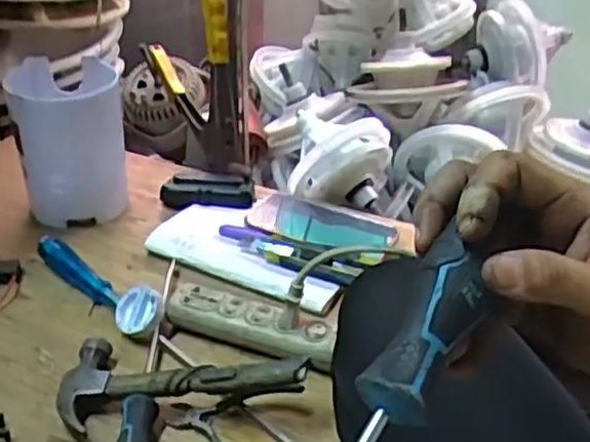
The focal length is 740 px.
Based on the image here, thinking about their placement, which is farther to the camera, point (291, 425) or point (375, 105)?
point (375, 105)

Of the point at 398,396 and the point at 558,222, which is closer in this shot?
the point at 398,396

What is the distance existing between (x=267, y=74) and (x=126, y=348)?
0.582 meters

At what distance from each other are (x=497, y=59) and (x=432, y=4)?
0.127 metres

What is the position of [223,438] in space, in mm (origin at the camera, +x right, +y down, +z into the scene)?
(-58, 174, 592)

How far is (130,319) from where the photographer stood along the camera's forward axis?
67.5 cm

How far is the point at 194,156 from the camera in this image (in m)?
1.035

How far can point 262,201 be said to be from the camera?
0.874 meters

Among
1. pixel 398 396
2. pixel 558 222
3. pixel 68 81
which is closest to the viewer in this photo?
pixel 398 396

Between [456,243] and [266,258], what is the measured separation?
19.28 inches

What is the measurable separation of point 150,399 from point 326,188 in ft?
1.391

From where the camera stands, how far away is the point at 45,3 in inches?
39.50

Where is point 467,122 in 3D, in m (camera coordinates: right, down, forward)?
(0.243, -0.139, 1.032)

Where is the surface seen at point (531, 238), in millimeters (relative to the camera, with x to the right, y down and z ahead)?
(99, 7, 307)

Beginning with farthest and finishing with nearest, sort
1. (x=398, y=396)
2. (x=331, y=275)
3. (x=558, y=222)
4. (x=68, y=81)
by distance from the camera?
1. (x=68, y=81)
2. (x=331, y=275)
3. (x=558, y=222)
4. (x=398, y=396)

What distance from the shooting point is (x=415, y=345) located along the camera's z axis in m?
0.283

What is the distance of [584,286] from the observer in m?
0.287

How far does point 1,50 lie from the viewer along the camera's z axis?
104.1 centimetres

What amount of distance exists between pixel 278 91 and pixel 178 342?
1.795ft

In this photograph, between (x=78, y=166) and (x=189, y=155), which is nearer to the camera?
(x=78, y=166)

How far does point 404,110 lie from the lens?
3.345 feet

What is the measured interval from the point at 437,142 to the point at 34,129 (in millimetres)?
537

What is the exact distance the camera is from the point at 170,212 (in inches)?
34.05
